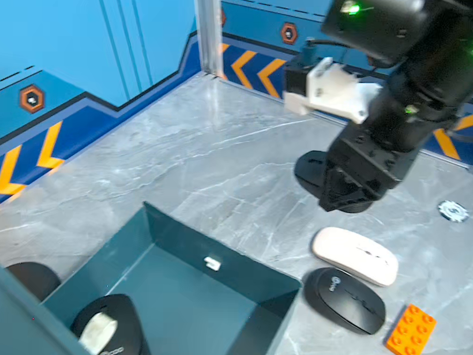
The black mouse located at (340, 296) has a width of 6 cm.
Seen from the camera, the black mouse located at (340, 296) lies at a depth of 38 cm.
